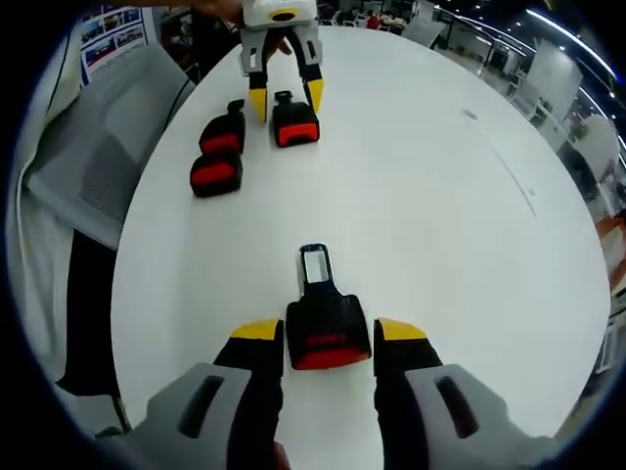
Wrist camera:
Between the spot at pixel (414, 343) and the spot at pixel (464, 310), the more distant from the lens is the spot at pixel (464, 310).
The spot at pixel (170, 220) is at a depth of 6.8 inches.
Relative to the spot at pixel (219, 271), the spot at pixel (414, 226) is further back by 1.0 inches.
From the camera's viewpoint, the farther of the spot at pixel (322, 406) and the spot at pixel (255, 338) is the spot at pixel (322, 406).
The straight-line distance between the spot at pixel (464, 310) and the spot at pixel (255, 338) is 6.5 inches.
